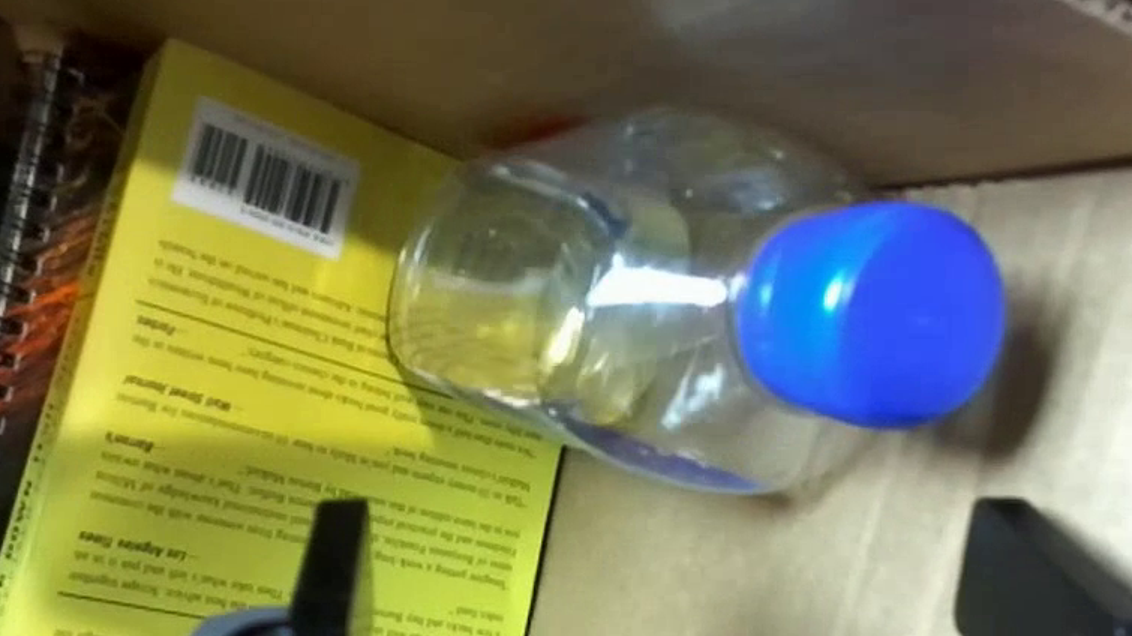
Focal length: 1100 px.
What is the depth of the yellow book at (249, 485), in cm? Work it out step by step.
True size ≈ 14.0 cm
Opposite edges: (39, 422), (534, 571)
Size in the image = √((534 - 39)² + (571 - 422)²) = 517 px
Distance = focal length × true size / size in the image = 1100 × 14.0 / 517 = 29.8 cm
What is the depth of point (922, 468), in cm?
19.6
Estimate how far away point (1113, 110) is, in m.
0.152
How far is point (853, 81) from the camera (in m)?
0.168
